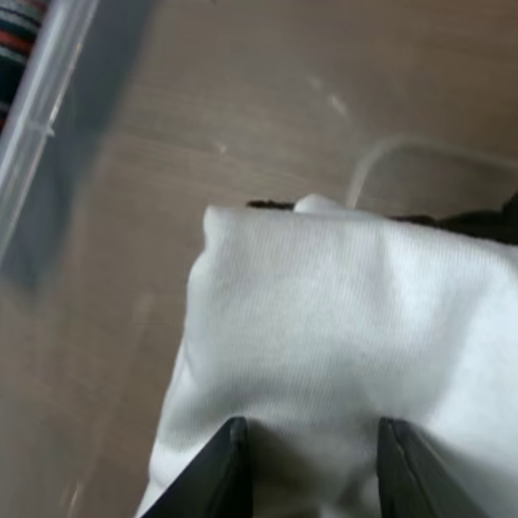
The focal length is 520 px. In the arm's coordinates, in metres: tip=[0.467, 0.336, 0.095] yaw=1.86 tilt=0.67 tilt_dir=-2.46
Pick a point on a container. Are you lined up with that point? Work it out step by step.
Container: at (376, 87)
Spot straight below the gripper: (326, 442)
Offset right in the picture ≈ -0.011 m (measured parallel to the ground, though from here the point appears right of the landing spot)
Offset up in the picture ≈ 0.125 m
Picture right, in the arm's axes = (cos(yaw), sin(yaw)) = (cos(1.86), sin(1.86)) = (-0.285, 0.958)
Picture up, in the arm's axes = (-sin(yaw), cos(yaw)) = (-0.958, -0.285)
Move = offset right * picture right + offset up * picture up = -0.011 * (-0.285, 0.958) + 0.125 * (-0.958, -0.285) = (-0.117, -0.046) m
New position = tip + move = (0.467, 0.336) + (-0.117, -0.046) = (0.350, 0.290) m
Distance to move = sqrt((-0.117)^2 + (-0.046)^2) = 0.126 m
Lined up (within 0.02 m)? 0.126 >= 0.02, so no
